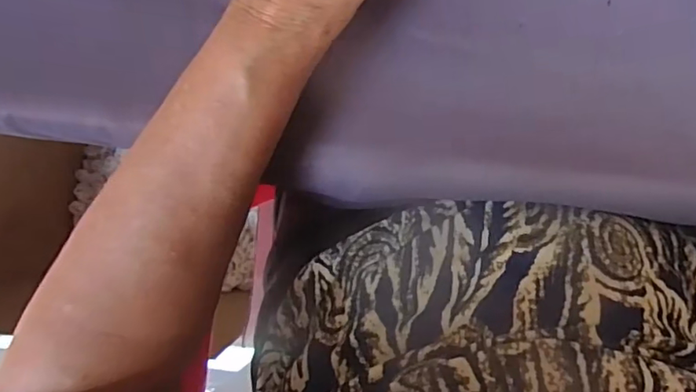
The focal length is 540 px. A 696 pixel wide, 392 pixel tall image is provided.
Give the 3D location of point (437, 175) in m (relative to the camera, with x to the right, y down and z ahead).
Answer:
(0.048, -0.011, 0.282)

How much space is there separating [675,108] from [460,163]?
0.106 metres

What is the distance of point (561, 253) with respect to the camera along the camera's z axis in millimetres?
251

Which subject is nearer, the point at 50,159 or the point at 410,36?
the point at 410,36

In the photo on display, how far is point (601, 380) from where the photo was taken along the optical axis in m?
0.204

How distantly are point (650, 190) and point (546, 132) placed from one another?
0.057 meters

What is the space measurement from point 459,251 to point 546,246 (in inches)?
1.65

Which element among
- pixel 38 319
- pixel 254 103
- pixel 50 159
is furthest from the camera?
pixel 50 159

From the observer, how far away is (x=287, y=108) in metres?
0.247

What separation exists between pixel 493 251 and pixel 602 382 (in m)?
0.076

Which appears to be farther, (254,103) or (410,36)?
(410,36)

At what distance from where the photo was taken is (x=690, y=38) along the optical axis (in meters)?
0.232

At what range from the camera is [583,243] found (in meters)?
0.250

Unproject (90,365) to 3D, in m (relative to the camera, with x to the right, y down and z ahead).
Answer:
(-0.111, 0.074, 0.252)

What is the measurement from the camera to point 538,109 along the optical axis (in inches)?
10.21

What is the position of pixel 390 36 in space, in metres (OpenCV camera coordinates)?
(0.022, -0.080, 0.263)

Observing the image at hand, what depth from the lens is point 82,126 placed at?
30.0cm

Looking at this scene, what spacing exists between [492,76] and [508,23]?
1.06 inches

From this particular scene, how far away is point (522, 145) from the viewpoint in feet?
0.872

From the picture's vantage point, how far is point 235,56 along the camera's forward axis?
23.0 centimetres

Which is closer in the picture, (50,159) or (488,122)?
(488,122)

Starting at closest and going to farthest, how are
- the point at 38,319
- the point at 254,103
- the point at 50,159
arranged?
the point at 254,103 < the point at 38,319 < the point at 50,159

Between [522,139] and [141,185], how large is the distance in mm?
183
